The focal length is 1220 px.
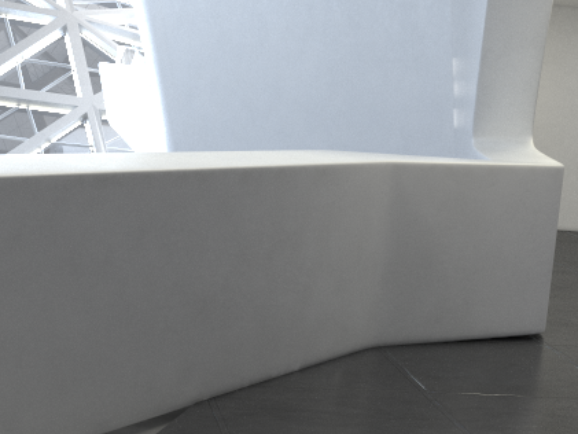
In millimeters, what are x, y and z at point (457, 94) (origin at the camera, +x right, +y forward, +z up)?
(2194, 15658, 1595)

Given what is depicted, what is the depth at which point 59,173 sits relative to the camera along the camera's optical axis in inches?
283

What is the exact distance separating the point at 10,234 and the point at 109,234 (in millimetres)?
845

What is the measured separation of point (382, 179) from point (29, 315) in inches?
167

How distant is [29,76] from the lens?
49560 millimetres

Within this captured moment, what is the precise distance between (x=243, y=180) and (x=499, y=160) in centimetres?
436

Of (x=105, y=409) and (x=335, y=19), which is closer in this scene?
(x=105, y=409)

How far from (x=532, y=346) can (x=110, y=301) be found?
17.1 ft

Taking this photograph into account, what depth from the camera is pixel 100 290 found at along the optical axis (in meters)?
7.67

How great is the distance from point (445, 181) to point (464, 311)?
1284mm

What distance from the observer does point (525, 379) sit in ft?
33.8

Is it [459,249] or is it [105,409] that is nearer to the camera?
[105,409]

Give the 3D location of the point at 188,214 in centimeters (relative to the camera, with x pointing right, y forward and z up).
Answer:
(-67, 831, 2)

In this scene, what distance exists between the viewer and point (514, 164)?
1154 cm

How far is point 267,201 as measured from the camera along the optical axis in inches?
359

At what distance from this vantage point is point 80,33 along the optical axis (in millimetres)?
50494

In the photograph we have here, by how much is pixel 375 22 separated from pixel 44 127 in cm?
3353

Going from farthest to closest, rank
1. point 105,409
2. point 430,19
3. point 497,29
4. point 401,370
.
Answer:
point 430,19
point 497,29
point 401,370
point 105,409

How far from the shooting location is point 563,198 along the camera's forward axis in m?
21.1

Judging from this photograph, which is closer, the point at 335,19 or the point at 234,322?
the point at 234,322

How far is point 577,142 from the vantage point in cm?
2096

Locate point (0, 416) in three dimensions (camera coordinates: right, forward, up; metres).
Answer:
(-1.63, 7.11, -1.12)

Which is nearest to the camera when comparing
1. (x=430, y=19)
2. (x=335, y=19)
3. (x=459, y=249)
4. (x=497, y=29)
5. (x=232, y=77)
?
(x=459, y=249)
